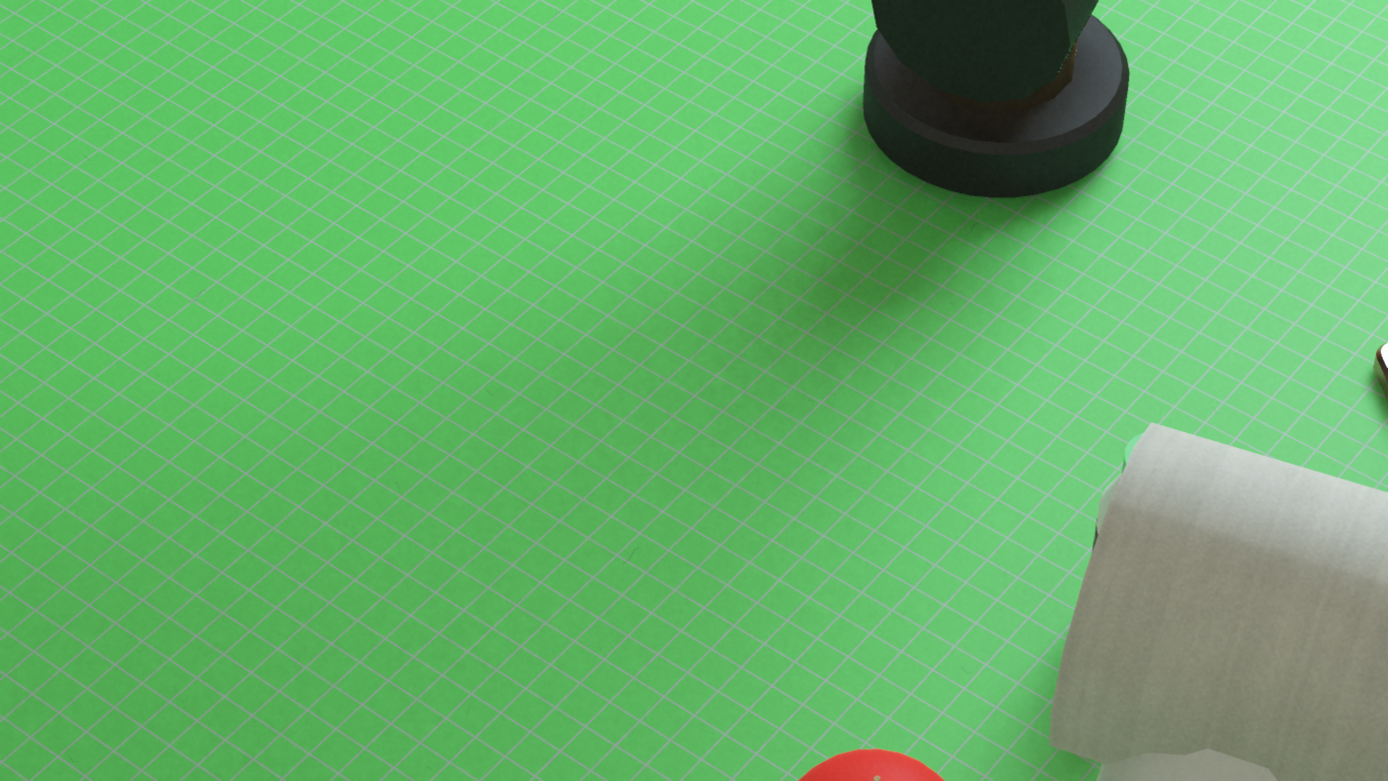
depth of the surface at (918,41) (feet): 4.5
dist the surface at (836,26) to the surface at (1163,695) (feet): 3.3
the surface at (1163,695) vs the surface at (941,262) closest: surface at (1163,695)
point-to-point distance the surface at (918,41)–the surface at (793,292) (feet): 0.4
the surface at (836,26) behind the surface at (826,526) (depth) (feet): 0.8
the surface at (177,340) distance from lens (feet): 4.4
